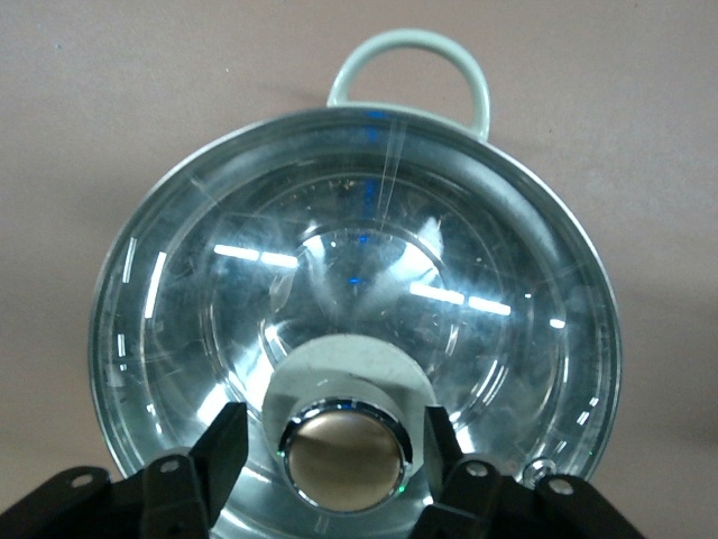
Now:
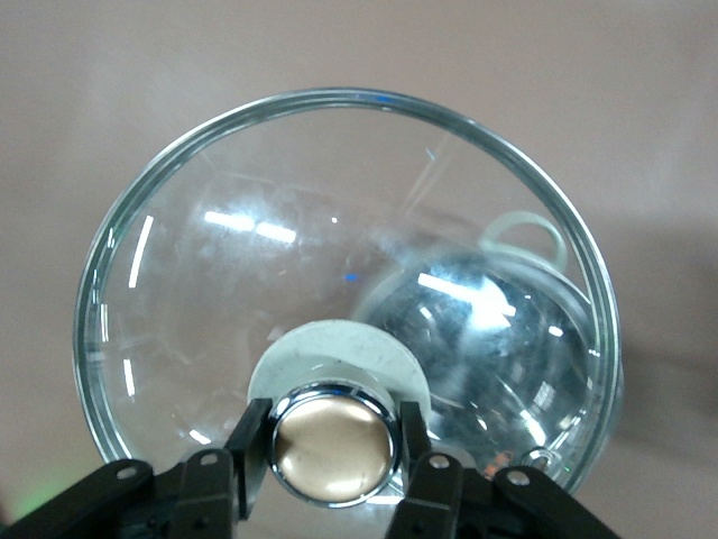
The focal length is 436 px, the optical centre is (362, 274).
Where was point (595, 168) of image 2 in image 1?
out of view
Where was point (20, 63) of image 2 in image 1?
out of view
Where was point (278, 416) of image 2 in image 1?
moved
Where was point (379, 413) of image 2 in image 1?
moved
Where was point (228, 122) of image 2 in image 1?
moved
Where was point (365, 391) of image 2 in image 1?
moved
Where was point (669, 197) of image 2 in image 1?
[684, 32]
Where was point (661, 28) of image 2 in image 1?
out of view
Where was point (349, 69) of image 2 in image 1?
out of view
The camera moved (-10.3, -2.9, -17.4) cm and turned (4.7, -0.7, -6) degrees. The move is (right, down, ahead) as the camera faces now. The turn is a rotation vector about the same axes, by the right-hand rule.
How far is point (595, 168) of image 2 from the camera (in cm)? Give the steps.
Same point in image 1: out of view, so can't triangulate
Depth: about 46.9 cm
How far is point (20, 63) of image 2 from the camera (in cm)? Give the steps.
Same point in image 1: out of view, so can't triangulate
Depth: about 49.4 cm
